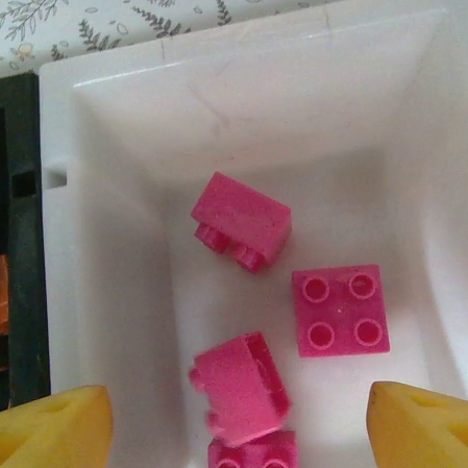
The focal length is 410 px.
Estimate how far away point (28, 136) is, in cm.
11.2
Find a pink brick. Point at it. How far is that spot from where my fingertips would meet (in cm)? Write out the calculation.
Where the fingertips would meet: pixel (239, 404), depth ≈ 9.3 cm
Pink brick: pixel (237, 374), depth ≈ 13.6 cm
Forward = object depth − fingertip depth = 13.6 − 9.3 = 4.3 cm
Right of the fingertips ≈ 0.0 cm
Down from the fingertips ≈ 0.6 cm
Distance = √(forward² + right² + down²) = √(4.3² + 0.0² + 0.6²) = 4.3 cm
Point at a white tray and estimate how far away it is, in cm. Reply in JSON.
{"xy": [369, 114], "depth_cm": 13.8}
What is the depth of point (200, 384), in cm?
13.6
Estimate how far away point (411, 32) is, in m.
0.104
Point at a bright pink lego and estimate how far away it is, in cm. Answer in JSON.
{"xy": [237, 216], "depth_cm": 14.5}
